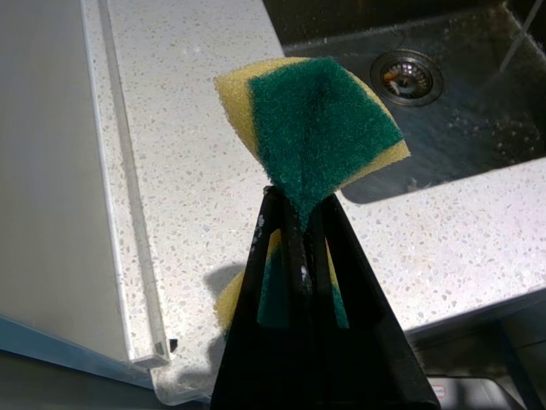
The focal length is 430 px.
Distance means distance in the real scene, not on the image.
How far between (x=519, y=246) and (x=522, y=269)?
1.7cm

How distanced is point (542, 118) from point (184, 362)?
2.005 feet

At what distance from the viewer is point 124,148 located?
1.046ft

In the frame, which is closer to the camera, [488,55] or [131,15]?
[131,15]

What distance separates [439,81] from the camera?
651 mm

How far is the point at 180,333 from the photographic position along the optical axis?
0.953 ft

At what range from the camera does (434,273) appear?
308 mm

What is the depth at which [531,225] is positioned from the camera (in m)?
0.330

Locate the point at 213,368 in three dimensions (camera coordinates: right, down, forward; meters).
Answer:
(-0.040, 0.109, 0.281)

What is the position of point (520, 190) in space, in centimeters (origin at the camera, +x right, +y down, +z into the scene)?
(19.6, -1.1, 34.3)

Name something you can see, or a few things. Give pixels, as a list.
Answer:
- sponge [310, 120]

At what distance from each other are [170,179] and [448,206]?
0.718 ft

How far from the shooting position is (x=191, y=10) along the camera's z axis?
0.425 metres

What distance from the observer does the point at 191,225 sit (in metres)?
0.326

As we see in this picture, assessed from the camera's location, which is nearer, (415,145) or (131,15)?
(131,15)

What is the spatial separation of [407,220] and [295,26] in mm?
421

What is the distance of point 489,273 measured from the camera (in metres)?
0.312
